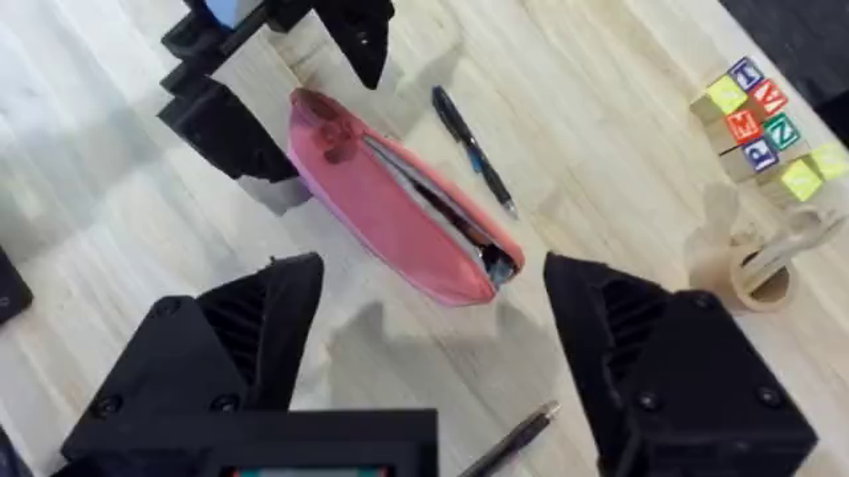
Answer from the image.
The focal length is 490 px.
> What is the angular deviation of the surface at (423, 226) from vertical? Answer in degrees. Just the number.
41
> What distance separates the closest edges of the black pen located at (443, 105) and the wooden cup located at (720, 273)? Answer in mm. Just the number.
168
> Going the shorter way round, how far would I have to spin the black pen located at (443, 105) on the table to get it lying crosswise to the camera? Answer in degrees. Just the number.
58
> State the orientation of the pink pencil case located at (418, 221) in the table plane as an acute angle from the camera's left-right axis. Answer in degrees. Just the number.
40
